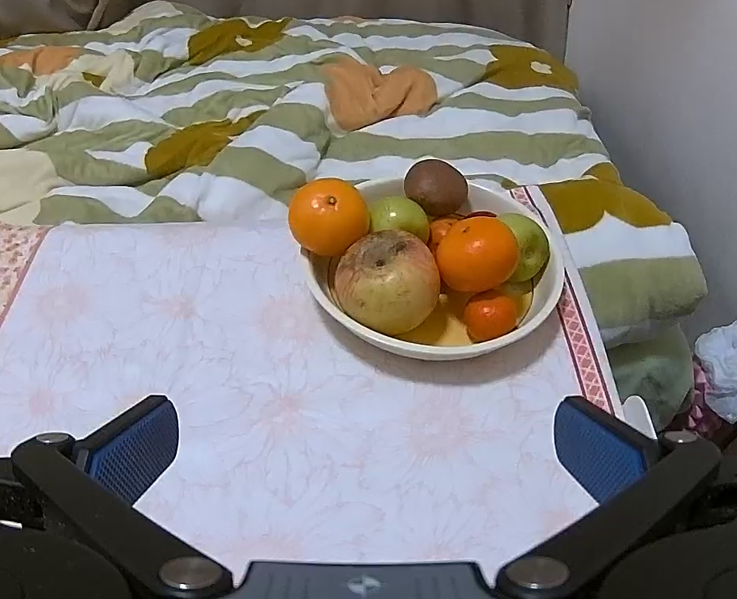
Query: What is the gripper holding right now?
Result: Nothing, it's empty.
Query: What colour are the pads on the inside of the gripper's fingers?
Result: The finger pads are blue.
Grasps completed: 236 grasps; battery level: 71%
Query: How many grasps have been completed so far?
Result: 236 grasps
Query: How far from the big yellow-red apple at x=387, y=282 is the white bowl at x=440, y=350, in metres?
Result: 0.055 m
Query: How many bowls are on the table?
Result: There is one bowl on the table.
